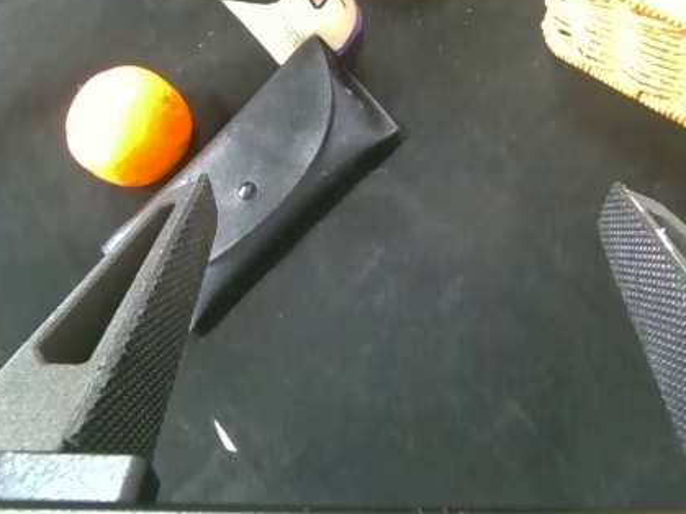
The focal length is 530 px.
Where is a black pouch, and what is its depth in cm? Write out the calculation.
Location: (311, 135)
Edge pixels: (209, 143), (300, 233)
Apparent span = √((300 − 209)² + (233 − 143)²) = 128 px
True span ≈ 7.0 cm
Depth = focal length × true span ÷ apparent span = 530 × 7.0 ÷ 128 = 29.0 cm
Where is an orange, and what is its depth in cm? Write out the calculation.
Location: (130, 121)
Edge pixels: (87, 168), (169, 86)
Apparent span = √((169 − 87)² + (168 − 86)²) = 116 px
True span ≈ 7.0 cm
Depth = focal length × true span ÷ apparent span = 530 × 7.0 ÷ 116 = 32.0 cm
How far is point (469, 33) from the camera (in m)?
0.297
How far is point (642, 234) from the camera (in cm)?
10.2
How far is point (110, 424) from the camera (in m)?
0.078
